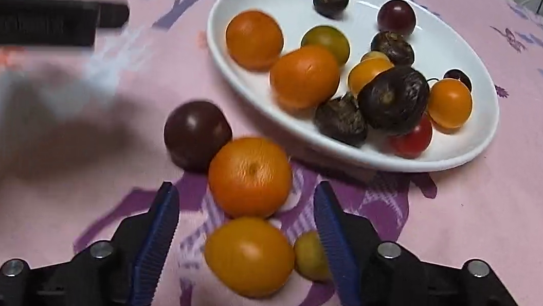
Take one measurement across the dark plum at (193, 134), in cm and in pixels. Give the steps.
Actual size ≈ 4.2 cm
Endpoints: (173, 163), (216, 105)
Size in pixels = √((216 - 173)² + (163 - 105)²) = 72 px
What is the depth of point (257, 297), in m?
0.14
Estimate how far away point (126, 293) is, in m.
0.06
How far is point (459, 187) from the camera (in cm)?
18.1
